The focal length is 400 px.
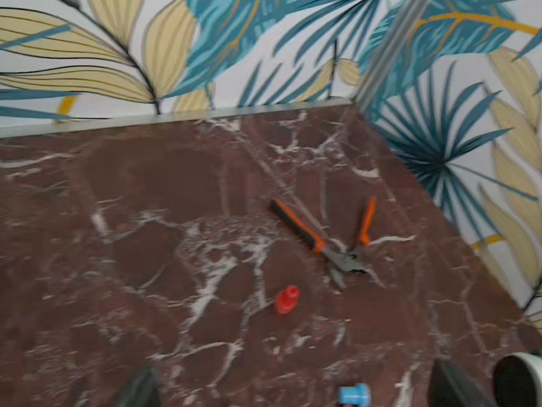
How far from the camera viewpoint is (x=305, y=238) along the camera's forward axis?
643 millimetres

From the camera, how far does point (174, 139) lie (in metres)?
0.677

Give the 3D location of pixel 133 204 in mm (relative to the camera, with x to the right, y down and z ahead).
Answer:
(-191, -3, 578)

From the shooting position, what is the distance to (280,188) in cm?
70.4

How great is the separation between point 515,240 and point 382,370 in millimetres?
435

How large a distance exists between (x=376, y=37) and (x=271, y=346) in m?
0.686

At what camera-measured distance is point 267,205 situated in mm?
671

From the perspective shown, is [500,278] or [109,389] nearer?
[109,389]

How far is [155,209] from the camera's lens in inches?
23.13

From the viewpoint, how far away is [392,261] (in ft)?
2.308

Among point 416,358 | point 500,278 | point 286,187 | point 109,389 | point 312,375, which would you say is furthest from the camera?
point 500,278

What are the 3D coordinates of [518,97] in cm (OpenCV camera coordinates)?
(48.1, -19.3, 72.2)

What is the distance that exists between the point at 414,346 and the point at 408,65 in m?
0.592

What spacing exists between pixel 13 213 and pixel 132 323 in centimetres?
19.5

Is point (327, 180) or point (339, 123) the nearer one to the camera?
point (327, 180)

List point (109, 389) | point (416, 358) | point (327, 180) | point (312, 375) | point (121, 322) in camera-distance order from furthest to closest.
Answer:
point (327, 180)
point (416, 358)
point (312, 375)
point (121, 322)
point (109, 389)

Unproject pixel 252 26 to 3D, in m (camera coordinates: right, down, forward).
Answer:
(-0.032, -0.298, 0.685)

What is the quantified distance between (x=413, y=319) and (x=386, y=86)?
55.5 centimetres

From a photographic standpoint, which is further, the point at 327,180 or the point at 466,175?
the point at 466,175

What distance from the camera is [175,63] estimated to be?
26.11 inches

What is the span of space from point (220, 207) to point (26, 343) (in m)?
0.286

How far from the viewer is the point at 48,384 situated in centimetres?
42.8

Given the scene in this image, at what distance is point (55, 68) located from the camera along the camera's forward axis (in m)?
0.564
